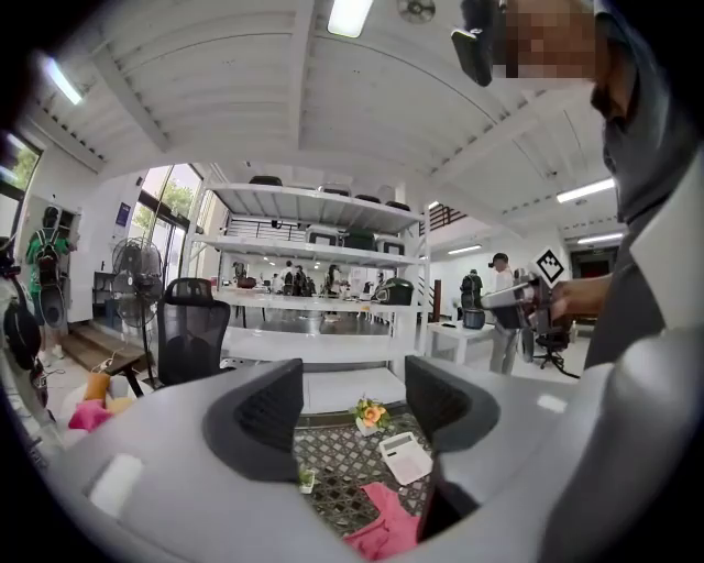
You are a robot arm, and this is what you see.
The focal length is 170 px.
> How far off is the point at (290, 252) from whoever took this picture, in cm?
142.0 cm from the camera.
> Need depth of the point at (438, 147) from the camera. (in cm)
155.9 cm from the camera.
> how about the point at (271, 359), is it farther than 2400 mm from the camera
no
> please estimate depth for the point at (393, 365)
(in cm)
Maybe 180.3 cm.
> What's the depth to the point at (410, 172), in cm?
That's 201.6 cm.
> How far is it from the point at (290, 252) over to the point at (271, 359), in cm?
roughly 89.6 cm
